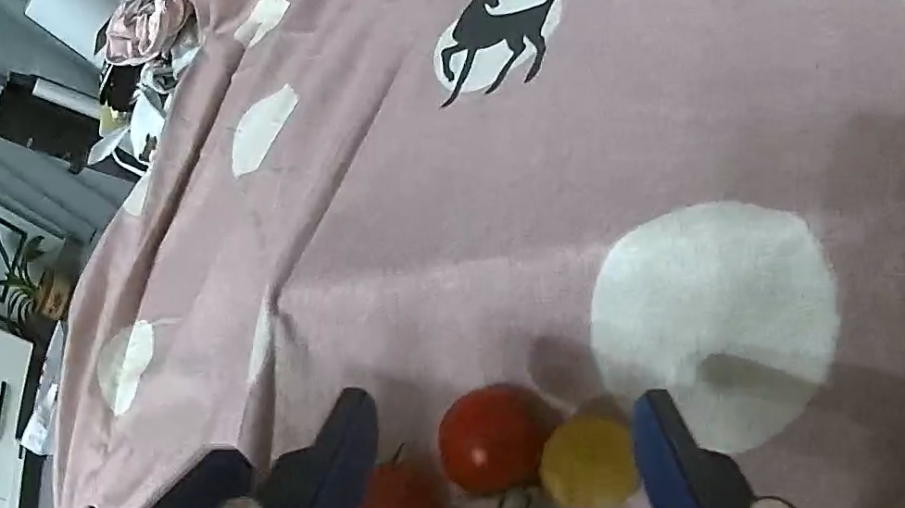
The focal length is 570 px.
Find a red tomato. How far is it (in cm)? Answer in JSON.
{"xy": [490, 437], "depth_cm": 14.9}
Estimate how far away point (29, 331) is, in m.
1.492
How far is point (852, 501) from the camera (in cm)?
11.0
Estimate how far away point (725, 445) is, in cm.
13.6
